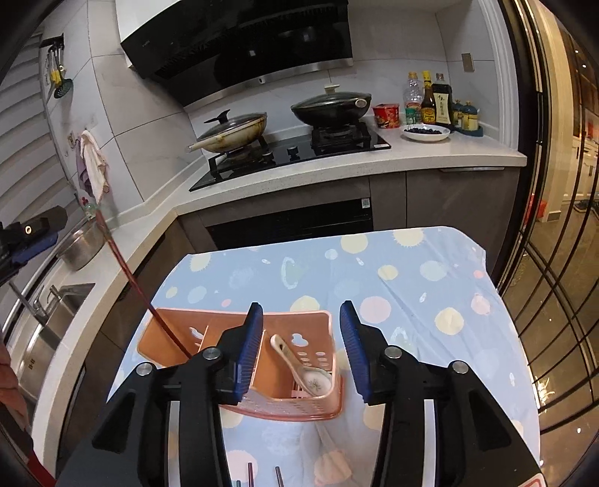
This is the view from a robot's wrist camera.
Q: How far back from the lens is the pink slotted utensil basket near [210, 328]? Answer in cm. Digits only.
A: 21.3
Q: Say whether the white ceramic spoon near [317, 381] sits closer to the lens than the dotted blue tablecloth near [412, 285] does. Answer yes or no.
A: yes
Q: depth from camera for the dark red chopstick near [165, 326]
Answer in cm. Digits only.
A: 20.5
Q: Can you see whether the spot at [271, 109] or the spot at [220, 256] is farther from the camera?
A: spot at [271, 109]
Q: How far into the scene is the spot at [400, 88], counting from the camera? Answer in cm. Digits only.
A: 88.1
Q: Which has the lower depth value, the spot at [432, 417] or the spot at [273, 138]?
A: spot at [432, 417]
